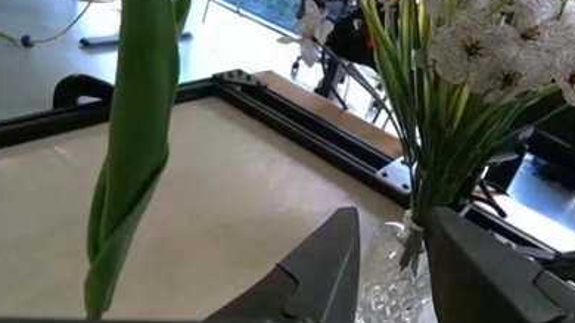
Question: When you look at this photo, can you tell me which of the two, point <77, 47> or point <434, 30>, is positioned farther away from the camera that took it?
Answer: point <77, 47>

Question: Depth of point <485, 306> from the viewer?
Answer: 2.6 in

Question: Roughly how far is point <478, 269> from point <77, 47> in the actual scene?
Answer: 140.3 in

